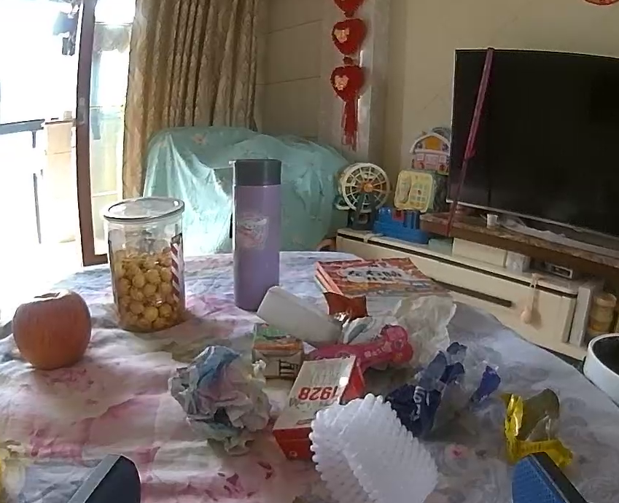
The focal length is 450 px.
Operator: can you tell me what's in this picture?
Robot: it's a living room with a flowery cloth-covered table full of wrappers, crumpled paper, small boxes, a fruit, a jar and a purple bottle, with a tv and some toys in the background.
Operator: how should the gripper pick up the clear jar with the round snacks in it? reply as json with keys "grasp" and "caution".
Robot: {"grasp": "close around the sides of the jar's body and keep it upright", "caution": "don't lift it by the lid, and grip gently in case it's breakable"}
Operator: what is distance of the apple at x=52, y=328 to the camera
[metres]
Robot: 0.406
Operator: The surface at x=540, y=374 or the white foam sleeve at x=372, y=461: which one is farther away from the camera?
Robot: surface at x=540, y=374
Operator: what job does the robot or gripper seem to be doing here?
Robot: it looks like it's about to tidy up a messy table, though it isn't holding anything yet.
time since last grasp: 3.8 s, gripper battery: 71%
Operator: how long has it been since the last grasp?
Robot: 3.8 s
